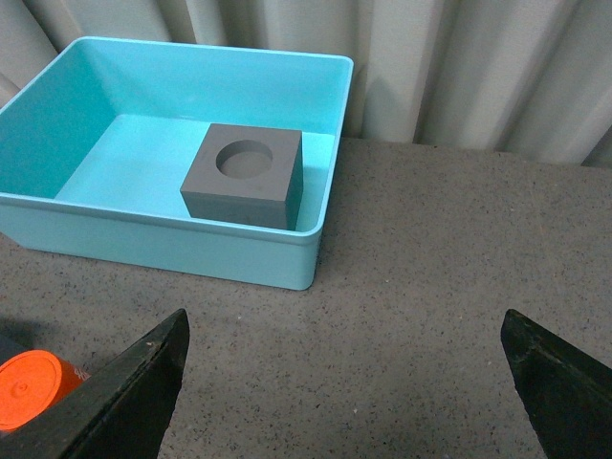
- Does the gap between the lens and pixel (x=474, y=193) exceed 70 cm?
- no
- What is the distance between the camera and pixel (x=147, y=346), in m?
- Roughly 0.081 m.
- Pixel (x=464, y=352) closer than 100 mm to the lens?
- no
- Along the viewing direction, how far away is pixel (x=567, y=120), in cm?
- It's 44.5 cm away.
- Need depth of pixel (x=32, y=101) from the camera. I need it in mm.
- Roughly 377 mm.
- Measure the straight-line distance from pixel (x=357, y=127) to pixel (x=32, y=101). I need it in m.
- I'd say 0.361 m.
